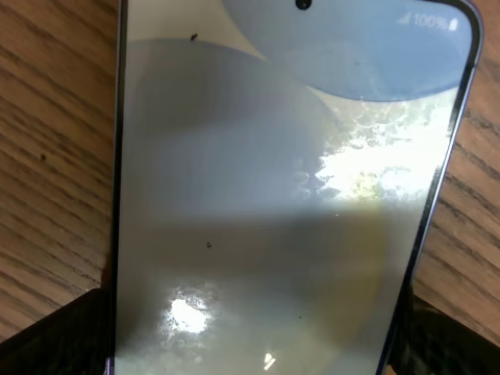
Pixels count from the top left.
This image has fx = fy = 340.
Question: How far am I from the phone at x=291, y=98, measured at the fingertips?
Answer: 2.3 inches

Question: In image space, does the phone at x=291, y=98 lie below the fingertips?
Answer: no

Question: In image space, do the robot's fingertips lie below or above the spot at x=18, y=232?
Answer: below

